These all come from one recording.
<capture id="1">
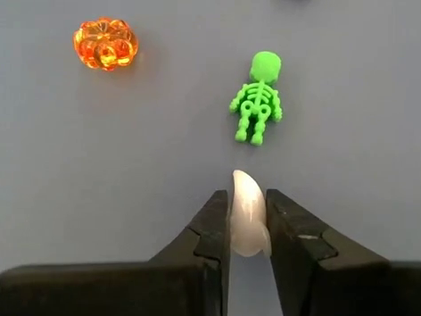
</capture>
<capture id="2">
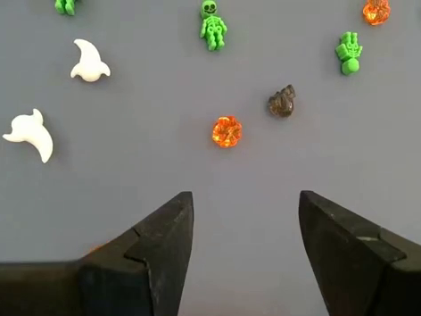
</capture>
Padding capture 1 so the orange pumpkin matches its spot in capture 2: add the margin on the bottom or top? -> Top
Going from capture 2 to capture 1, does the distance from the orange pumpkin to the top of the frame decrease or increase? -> Decrease
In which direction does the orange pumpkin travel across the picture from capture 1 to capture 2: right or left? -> Right
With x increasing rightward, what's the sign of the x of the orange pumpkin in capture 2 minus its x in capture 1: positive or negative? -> Positive
